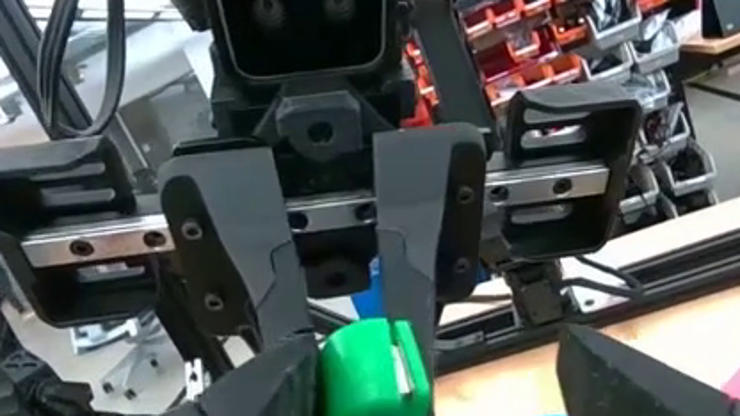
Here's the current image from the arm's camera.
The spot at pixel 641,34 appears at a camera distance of 1.981 m.
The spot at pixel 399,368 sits 0.102 m from the camera.
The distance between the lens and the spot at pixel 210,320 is 0.162 m.
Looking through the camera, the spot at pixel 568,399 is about 0.098 m away.
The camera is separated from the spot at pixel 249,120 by 0.172 m.
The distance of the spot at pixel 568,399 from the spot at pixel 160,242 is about 0.122 m.
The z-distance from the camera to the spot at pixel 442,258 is 0.156 m.
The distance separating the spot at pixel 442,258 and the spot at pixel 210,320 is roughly 0.068 m.
